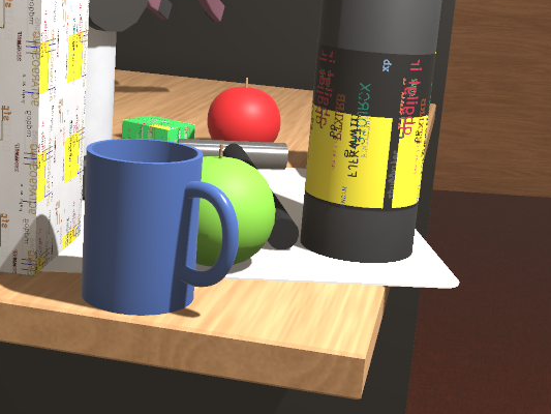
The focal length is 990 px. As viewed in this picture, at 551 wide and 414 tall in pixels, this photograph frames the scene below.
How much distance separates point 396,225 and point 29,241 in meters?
0.266

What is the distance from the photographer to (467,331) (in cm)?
270.3

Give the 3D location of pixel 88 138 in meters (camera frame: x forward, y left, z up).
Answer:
(0.844, 0.160, 0.059)

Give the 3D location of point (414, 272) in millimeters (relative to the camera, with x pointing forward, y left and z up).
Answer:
(723, -101, -48)

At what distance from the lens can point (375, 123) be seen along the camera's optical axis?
70.8 centimetres

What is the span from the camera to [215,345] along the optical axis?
1.934 feet

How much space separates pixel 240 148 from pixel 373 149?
284 mm

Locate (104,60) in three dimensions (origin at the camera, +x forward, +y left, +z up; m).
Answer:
(0.836, 0.145, 0.124)

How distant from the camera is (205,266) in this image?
698 millimetres

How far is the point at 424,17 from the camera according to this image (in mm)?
699

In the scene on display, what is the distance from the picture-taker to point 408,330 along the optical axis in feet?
5.416

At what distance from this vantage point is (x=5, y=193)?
63.8 cm

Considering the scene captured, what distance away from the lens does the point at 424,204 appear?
5.232 ft

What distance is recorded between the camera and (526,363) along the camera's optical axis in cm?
252.3
